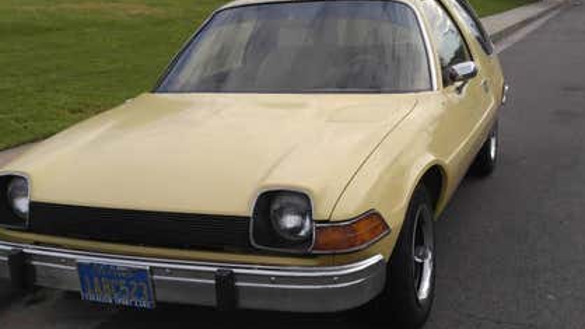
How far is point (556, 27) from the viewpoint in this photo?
2471cm

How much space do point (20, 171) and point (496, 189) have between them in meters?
3.78

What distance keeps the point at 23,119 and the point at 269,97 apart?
14.6 ft

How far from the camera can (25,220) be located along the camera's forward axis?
3122mm

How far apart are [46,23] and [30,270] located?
42.5 ft

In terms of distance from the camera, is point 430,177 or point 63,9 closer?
point 430,177

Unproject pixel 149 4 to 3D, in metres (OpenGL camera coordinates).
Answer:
(-4.04, 4.49, -20.62)

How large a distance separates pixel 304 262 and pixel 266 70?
167 centimetres

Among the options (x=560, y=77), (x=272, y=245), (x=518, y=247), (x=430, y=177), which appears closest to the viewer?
(x=272, y=245)

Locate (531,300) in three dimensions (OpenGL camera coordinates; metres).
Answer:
(1.23, -0.70, -3.76)

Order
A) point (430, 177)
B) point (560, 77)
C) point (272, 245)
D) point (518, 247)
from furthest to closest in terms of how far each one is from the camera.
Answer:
1. point (560, 77)
2. point (518, 247)
3. point (430, 177)
4. point (272, 245)

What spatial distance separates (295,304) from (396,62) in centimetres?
179

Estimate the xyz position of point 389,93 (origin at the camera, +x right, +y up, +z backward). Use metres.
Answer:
(0.52, 0.38, -3.89)

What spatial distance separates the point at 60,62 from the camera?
36.2 feet

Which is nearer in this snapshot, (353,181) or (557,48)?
(353,181)

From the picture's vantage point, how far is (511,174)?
6.18m

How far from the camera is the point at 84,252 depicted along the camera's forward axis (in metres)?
2.99

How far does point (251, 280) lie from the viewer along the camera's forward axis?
2767mm

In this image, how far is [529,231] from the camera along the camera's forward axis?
4779 millimetres

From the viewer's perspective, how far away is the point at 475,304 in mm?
3715

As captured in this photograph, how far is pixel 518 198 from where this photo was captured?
217 inches

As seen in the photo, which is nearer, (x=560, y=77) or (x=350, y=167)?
(x=350, y=167)

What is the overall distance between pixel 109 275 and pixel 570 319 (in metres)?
2.19
